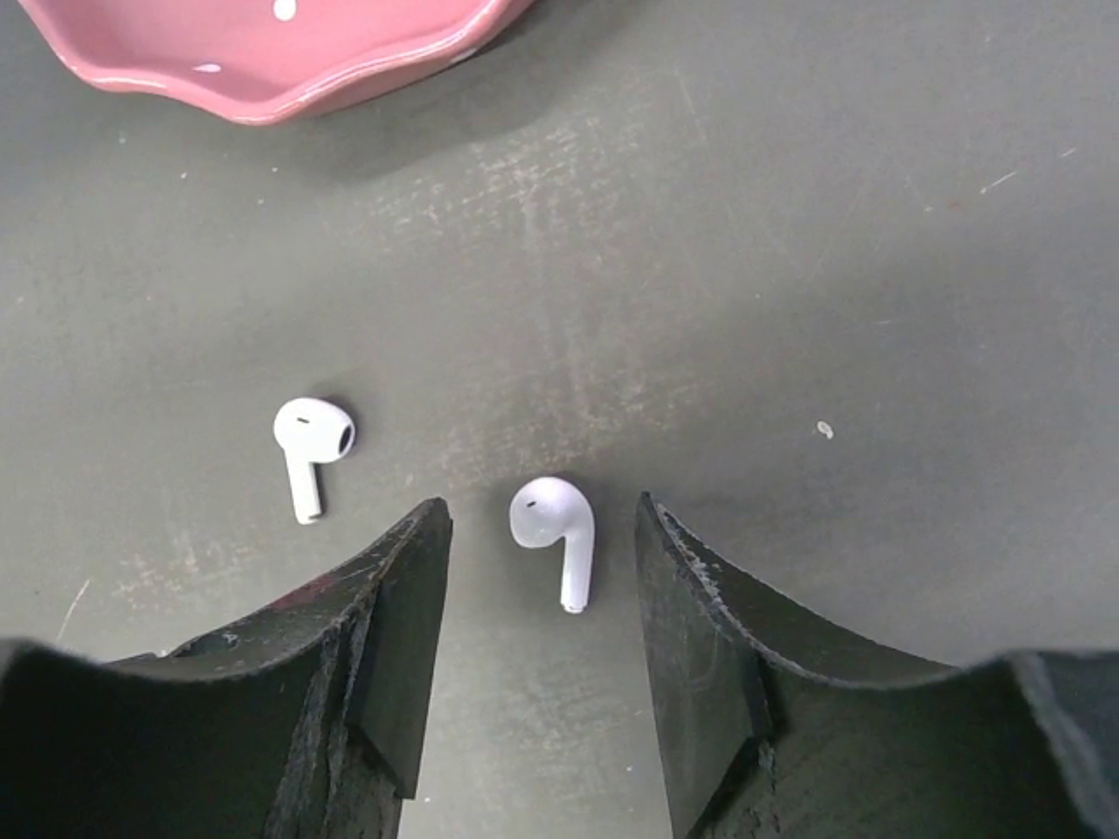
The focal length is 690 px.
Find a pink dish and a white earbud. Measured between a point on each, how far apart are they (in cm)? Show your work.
Pink dish: at (257, 62), depth ≈ 16.6 cm
White earbud: at (549, 511), depth ≈ 15.5 cm
Difference in the image plane ≈ 13.0 cm
Depth difference = 16.6 − 15.5 = 1.1 cm
Straight-line distance = √(difference in the image plane² + depth difference²) = √(13.0² + 1.1²) = 13.0 cm
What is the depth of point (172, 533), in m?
0.190
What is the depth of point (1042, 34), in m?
0.134
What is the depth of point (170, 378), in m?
0.188
